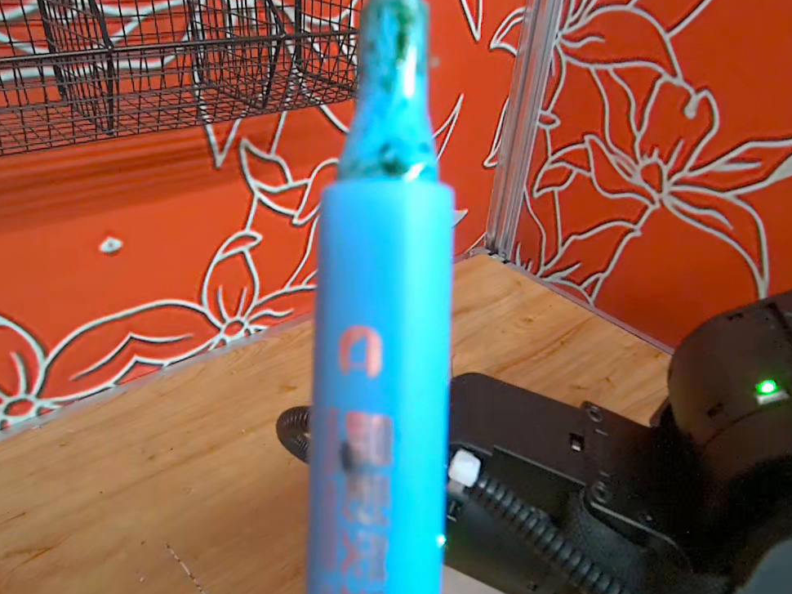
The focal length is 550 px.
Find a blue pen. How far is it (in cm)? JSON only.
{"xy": [383, 297], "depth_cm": 5.7}
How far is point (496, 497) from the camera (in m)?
0.181
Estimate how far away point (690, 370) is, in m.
0.189
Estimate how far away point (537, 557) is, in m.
0.193
